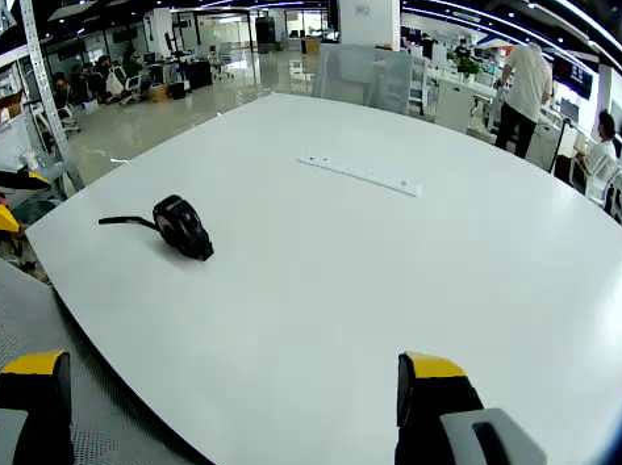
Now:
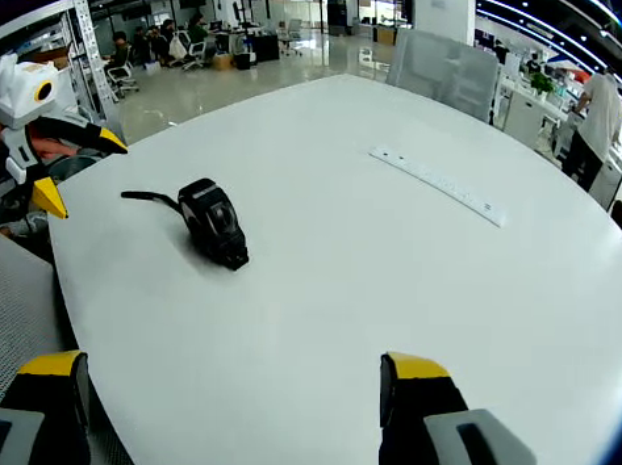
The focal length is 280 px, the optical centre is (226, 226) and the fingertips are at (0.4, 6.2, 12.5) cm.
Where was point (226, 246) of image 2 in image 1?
[195, 242]
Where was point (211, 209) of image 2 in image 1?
[181, 215]
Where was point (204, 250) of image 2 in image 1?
[178, 248]
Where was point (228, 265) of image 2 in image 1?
[199, 257]
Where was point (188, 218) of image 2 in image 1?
[163, 227]
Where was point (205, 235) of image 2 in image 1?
[179, 237]
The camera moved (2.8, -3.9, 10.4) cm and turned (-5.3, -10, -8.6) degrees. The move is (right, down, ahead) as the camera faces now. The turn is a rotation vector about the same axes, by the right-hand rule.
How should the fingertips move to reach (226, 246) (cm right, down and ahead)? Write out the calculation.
Match in image 1: (195, 242)
Lens distortion: small
Without the rotation = (195, 242) rotated by (5.3, 10, 8.6) degrees = (244, 215)
Disparity in y = 215 − 246 = -31 px
Pixels from centre = 215 − 226 = -11 px
Depth = (focal length × move down − pixels from centre × move ahead) / disparity = (280 × (-3.9) − (-11) × 10.4) / (-31) = (-1092 − (-114.4)) / (-31) = -977.6 / (-31) = 31.5 cm
Right of the camera = (x − centre x) × depth / focal length = (226 − 226) × 31.5 / 280 = 0.0 cm
Down from the camera = (y − centre y) × depth / focal length = (246 − 226) × 31.5 / 280 = 2.2 cm
Offset = (right, down, depth) − fingertips = (0.0, 2.2, 31.5) − (0.4, 6.2, 12.5) = (-0.4, -4.0, 19.0) cm
Would the fingertips close on that exact spot? no
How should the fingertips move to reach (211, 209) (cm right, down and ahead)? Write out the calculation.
Match in image 1: (181, 215)
Lens distortion: small
Without the rotation = (181, 215) rotated by (5.3, 10, 8.6) degrees = (234, 186)
Disparity in x = 234 − 211 = 23 px
Pixels from centre = 234 − 226 = 8 px
Depth = (focal length × move right − pixels from centre × move ahead) / disparity = (280 × 2.8 − 8 × 10.4) / 23 = (784 − 83.2) / 23 = 700.8 / 23 = 30.5 cm
Right of the camera = (x − centre x) × depth / focal length = (211 − 226) × 30.5 / 280 = -1.6 cm
Down from the camera = (y − centre y) × depth / focal length = (209 − 226) × 30.5 / 280 = -1.9 cm
Offset = (right, down, depth) − fingertips = (-1.6, -1.9, 30.5) − (0.4, 6.2, 12.5) = (-2.0, -8.1, 18.0) cm
Would the fingertips close on that exact spot? no
